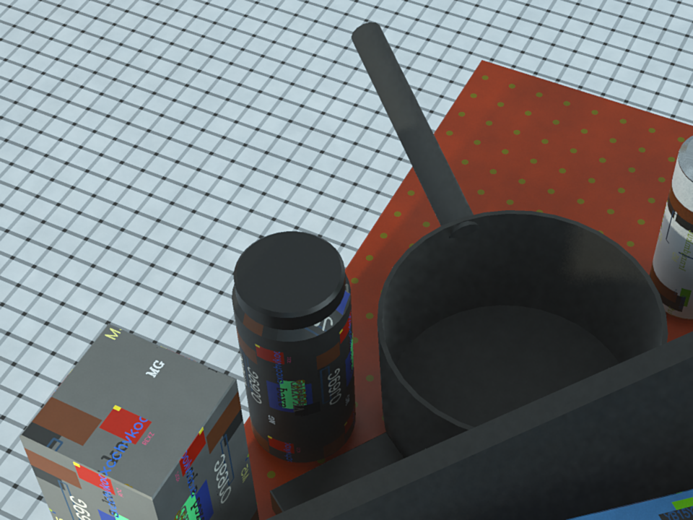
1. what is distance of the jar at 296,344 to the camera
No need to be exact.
28 in.
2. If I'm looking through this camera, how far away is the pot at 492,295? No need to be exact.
35 in.
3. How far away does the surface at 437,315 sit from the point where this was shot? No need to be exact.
35 in.
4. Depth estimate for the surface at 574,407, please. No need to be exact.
25 in.
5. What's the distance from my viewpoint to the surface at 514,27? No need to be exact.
87 in.
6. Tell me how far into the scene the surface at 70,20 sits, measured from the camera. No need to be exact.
89 in.
